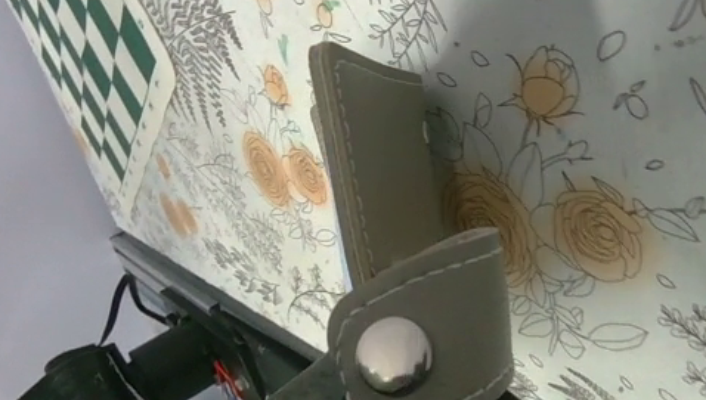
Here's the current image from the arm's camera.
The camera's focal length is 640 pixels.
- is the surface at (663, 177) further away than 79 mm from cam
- yes
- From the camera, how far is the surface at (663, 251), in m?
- 0.142 m
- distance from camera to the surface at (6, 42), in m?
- 0.735 m
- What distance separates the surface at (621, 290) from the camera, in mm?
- 158 mm
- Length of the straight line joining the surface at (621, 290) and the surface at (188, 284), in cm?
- 47.0 cm
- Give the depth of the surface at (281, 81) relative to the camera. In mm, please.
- 261 mm
